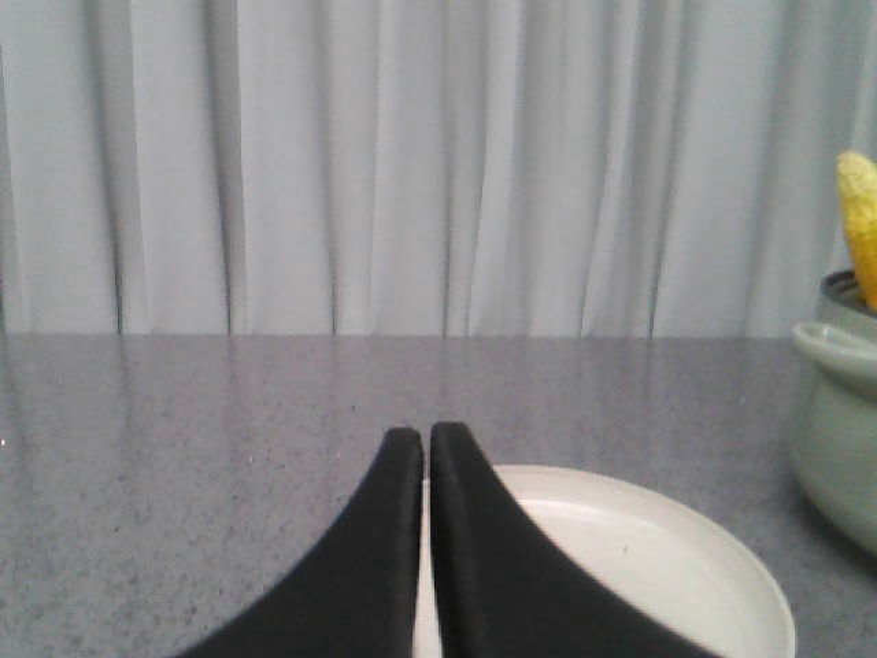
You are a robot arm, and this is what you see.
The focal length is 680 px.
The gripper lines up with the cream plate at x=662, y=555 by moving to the right.
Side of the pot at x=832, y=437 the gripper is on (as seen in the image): left
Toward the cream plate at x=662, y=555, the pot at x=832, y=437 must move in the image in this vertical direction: down.
